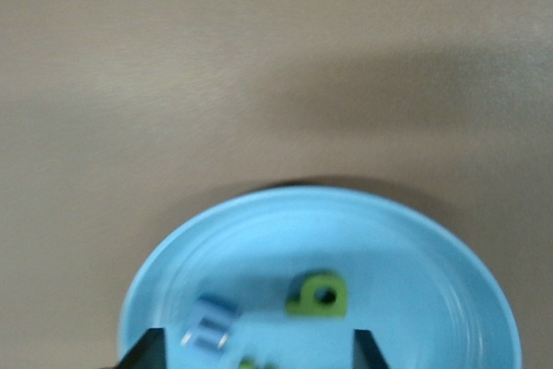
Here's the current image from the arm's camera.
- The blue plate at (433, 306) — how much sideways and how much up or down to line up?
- 3.4 in right; 0.6 in up
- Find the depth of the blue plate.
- Around 7.1 in
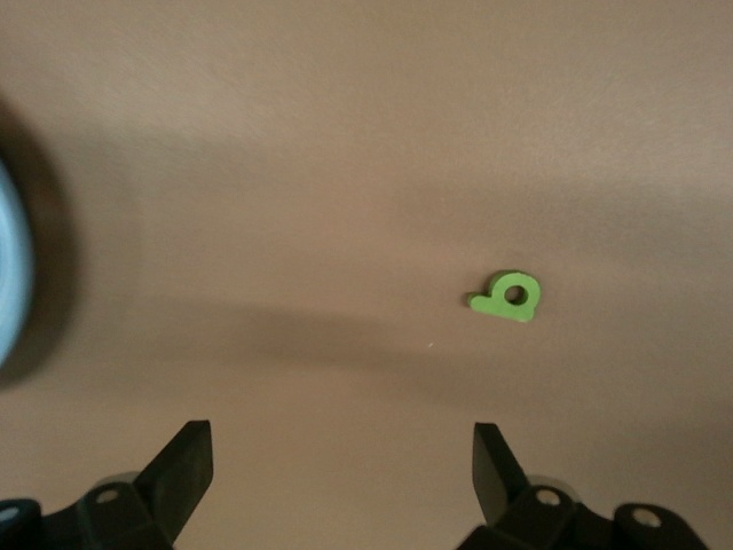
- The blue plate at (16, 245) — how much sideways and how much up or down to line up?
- 6.2 in left; 2.9 in up
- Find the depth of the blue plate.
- Around 8.2 in
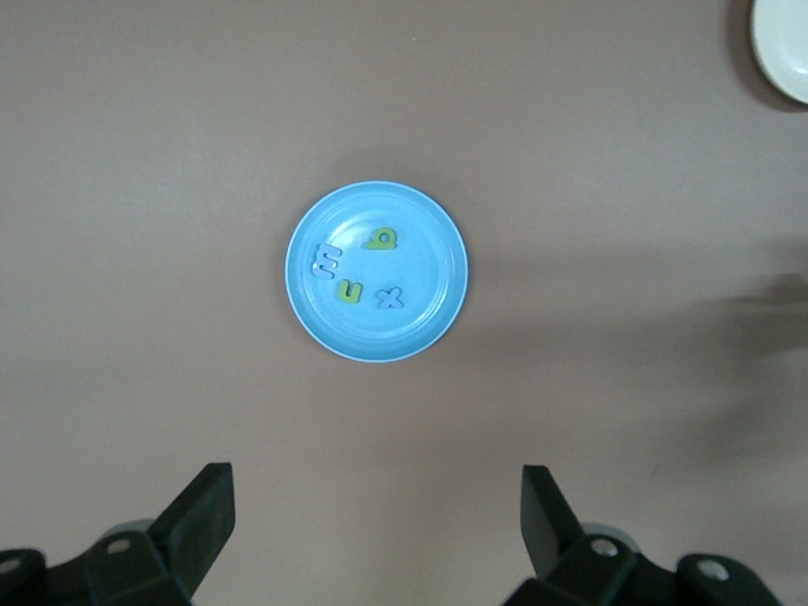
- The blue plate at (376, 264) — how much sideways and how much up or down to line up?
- 1.0 in left; 3.0 in up
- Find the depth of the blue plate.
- Around 21.8 in
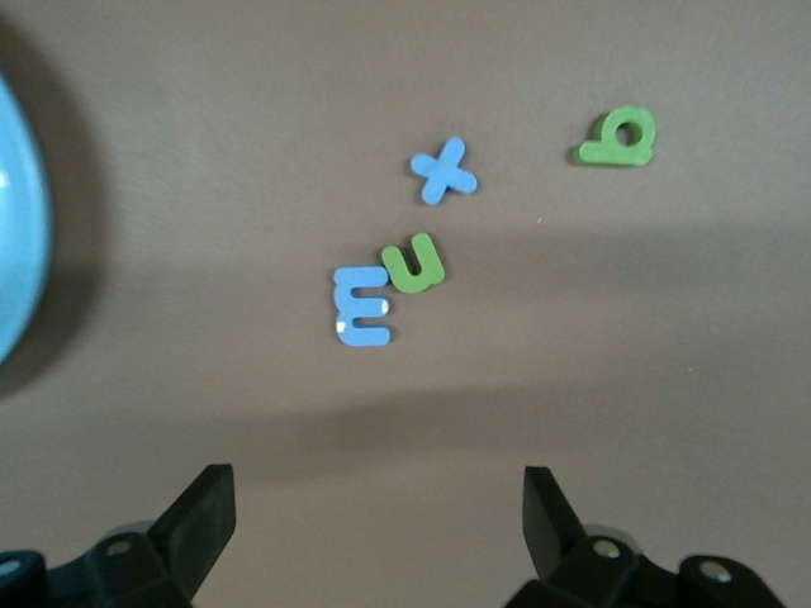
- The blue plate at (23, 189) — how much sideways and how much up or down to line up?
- 5.5 in left; 4.2 in up
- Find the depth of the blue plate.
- Around 7.4 in
